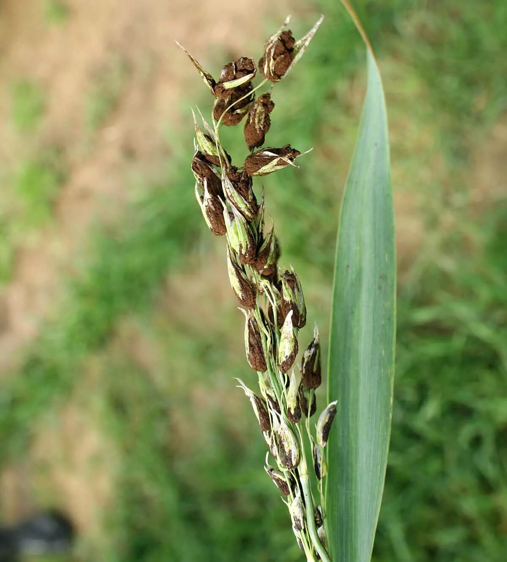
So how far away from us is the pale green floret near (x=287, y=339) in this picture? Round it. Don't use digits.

six inches

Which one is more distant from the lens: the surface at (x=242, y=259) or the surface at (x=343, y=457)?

the surface at (x=343, y=457)

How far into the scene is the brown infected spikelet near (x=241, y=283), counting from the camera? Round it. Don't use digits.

six inches

